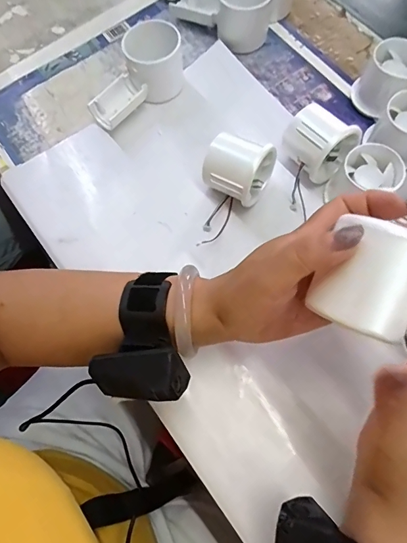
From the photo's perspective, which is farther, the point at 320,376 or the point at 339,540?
the point at 320,376

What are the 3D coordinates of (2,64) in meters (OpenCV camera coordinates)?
(-0.238, -0.244, 0.465)

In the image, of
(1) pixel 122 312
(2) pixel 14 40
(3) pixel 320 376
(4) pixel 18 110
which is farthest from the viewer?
(2) pixel 14 40

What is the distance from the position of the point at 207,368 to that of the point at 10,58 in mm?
429

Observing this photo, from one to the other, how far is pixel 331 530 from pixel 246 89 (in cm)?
42.0

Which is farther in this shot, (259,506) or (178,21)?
(178,21)

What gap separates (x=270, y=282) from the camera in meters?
0.23

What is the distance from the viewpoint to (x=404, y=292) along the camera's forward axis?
0.691 ft

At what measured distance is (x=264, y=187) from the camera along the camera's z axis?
395 millimetres

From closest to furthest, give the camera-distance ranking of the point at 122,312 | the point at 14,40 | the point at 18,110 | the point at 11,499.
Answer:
1. the point at 11,499
2. the point at 122,312
3. the point at 18,110
4. the point at 14,40

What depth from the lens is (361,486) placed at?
0.24 meters

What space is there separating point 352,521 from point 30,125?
0.47m

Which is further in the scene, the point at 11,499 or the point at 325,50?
the point at 325,50

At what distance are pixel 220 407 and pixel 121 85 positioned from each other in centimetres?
34.2

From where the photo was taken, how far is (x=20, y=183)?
0.41 m

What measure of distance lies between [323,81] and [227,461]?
40.5 cm

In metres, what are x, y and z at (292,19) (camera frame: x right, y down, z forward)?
(0.104, -0.299, 0.488)

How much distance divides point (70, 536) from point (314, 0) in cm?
59.5

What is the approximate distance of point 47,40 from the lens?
477mm

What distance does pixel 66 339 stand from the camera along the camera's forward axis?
0.993 feet

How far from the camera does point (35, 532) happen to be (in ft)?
0.70

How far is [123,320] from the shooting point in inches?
11.06

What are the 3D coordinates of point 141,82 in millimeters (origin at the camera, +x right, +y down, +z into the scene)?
(-66, -197, 418)
